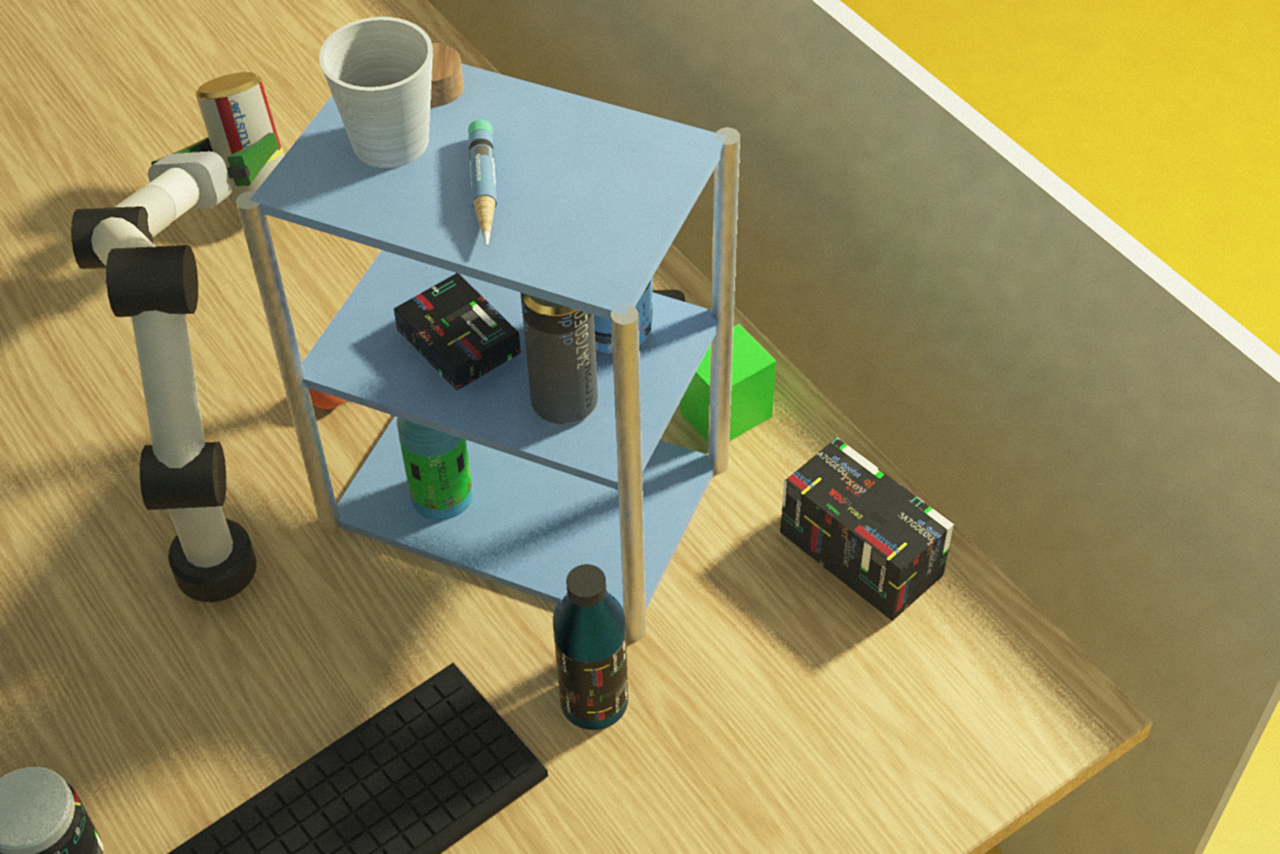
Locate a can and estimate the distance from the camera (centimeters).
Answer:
[560,360], 136.8 centimeters

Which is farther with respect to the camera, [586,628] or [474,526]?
[474,526]

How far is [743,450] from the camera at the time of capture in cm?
167.3

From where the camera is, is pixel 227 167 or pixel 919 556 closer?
pixel 919 556

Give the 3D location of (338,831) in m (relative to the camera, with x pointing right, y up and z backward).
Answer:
(-0.234, -0.315, -1.425)

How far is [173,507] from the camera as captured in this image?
4.867 ft

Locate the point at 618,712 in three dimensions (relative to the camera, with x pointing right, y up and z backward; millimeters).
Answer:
(-17, -232, -1489)

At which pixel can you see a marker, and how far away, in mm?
(482, 174), 1306 mm

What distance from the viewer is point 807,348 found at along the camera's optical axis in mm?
2075

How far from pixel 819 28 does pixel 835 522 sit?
50.6cm

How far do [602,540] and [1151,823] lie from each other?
0.726 metres

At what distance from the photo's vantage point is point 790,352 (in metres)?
2.116

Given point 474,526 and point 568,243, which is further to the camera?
point 474,526

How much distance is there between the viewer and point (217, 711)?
151.0cm

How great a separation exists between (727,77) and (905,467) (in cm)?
46.5

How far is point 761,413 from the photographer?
1680mm

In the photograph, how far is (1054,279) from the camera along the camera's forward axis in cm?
161.3

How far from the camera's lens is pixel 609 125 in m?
1.362

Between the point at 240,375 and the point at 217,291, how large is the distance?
116 mm
